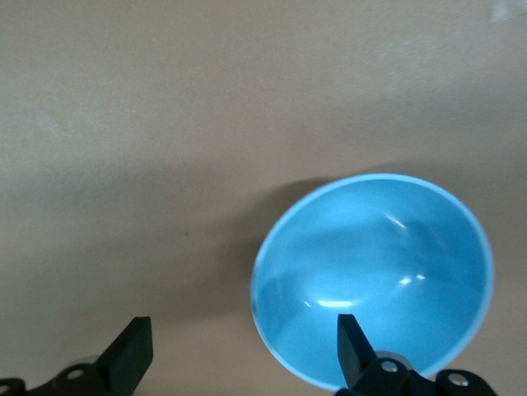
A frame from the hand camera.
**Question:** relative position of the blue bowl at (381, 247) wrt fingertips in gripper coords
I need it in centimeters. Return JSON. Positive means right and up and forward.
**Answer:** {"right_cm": 9.0, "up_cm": 2.5, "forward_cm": 5.9}

